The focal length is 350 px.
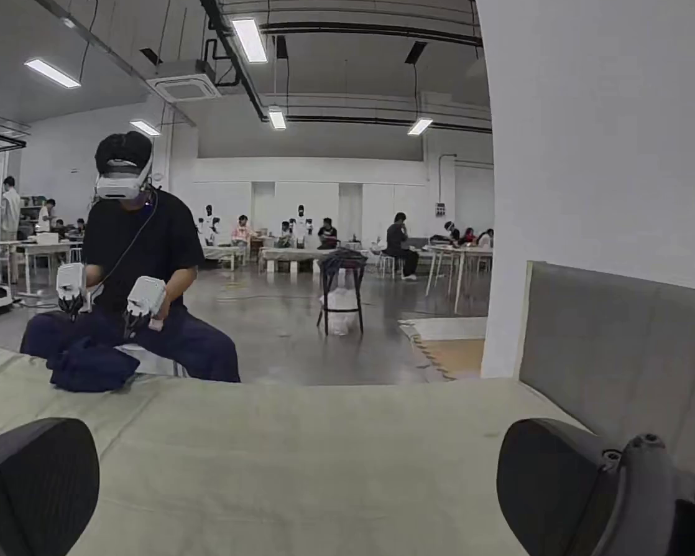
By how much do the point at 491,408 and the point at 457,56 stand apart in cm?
893.9

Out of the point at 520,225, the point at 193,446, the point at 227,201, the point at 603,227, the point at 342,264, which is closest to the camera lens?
the point at 193,446

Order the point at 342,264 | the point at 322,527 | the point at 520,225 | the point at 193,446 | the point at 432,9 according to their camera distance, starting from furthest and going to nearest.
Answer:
the point at 432,9 → the point at 342,264 → the point at 520,225 → the point at 193,446 → the point at 322,527

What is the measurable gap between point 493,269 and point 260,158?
7643 mm

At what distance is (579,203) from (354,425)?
2.991ft

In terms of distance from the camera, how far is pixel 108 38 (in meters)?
5.264

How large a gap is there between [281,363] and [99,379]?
68.17 inches

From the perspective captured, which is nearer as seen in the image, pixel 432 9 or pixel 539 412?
pixel 539 412

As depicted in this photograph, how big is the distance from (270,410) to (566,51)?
140.7 cm

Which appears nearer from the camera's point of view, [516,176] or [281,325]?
[516,176]

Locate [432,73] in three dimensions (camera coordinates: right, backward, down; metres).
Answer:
(2.422, -8.243, -5.340)

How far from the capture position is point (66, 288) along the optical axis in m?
0.894

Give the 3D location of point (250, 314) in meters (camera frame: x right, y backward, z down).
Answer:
(-1.077, -3.832, 0.415)

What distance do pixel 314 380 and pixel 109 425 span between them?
165.0cm

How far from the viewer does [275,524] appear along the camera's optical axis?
18.19 inches

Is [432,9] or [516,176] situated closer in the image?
[516,176]

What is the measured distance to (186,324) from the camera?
1.167m

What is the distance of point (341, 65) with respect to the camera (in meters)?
7.911

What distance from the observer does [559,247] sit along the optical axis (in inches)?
41.65

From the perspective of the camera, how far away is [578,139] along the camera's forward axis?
909 mm

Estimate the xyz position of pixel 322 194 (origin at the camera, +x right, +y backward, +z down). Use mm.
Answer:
(-571, -8342, -1997)

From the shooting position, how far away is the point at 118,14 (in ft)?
15.083

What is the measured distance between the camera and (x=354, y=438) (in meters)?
0.746
